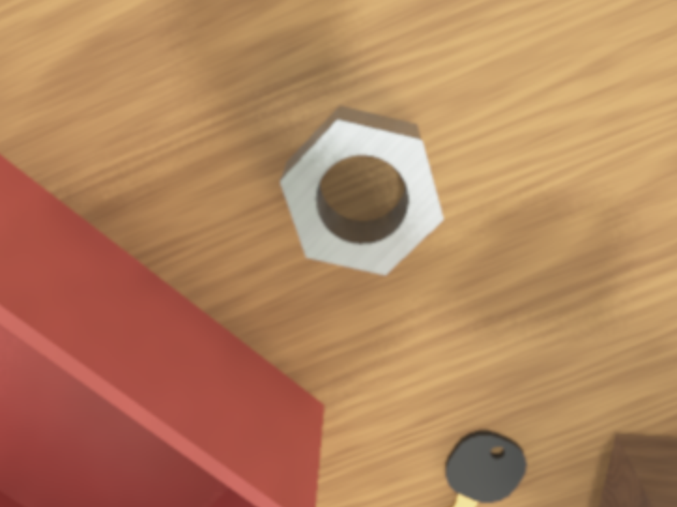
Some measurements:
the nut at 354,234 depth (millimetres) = 194
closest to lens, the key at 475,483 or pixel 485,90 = pixel 485,90
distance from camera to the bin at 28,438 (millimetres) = 226
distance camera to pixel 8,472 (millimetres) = 230
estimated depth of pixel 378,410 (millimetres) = 223
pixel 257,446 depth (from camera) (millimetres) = 185
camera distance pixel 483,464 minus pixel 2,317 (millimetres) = 65
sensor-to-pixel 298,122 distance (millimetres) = 196
